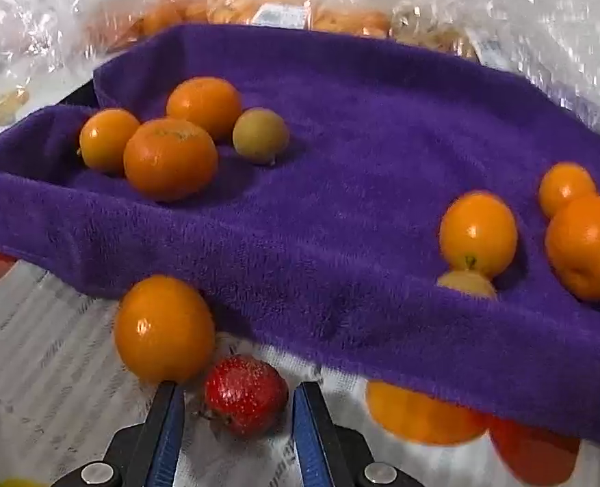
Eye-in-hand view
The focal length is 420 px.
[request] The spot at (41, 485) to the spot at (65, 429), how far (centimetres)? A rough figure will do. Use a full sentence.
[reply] A straight line from the spot at (41, 485) to the spot at (65, 429) would be 2 cm long.
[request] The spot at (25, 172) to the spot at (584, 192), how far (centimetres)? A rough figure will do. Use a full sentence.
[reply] A straight line from the spot at (25, 172) to the spot at (584, 192) would be 27 cm long.
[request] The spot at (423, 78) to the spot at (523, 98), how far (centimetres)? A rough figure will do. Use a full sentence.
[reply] A straight line from the spot at (423, 78) to the spot at (523, 98) would be 7 cm long.
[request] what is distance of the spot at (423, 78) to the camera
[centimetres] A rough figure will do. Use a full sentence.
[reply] The distance from the camera to the spot at (423, 78) is 26 cm.
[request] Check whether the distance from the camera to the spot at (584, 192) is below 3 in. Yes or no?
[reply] No
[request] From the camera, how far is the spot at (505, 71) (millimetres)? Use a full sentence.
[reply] From where the picture was taken, the spot at (505, 71) is about 239 mm away.
